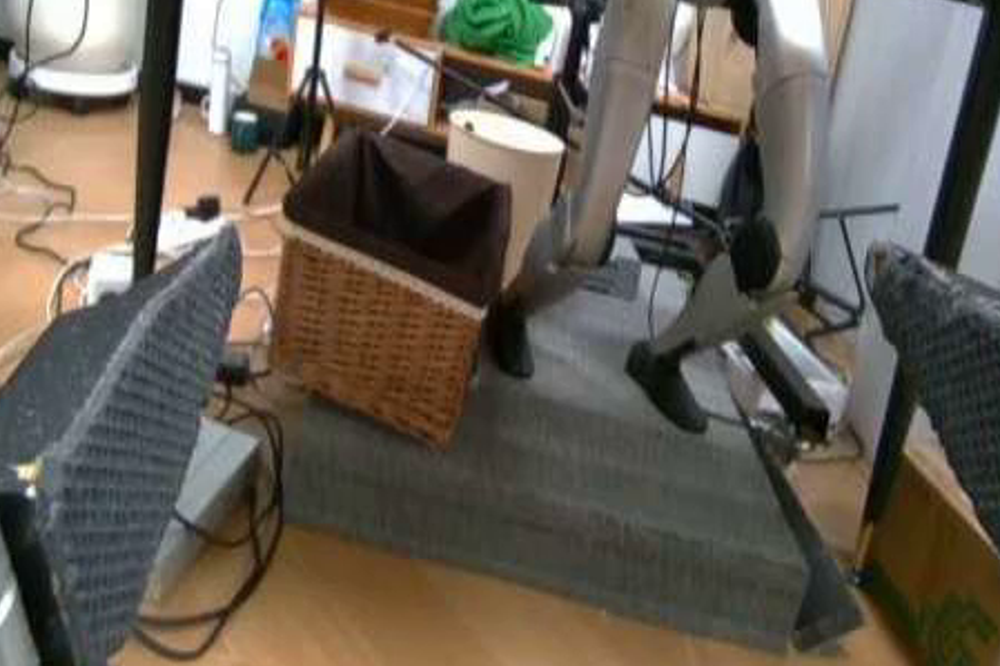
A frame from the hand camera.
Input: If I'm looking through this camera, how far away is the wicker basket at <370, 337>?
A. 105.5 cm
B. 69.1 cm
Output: A. 105.5 cm
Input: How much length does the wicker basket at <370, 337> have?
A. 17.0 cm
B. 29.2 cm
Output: B. 29.2 cm
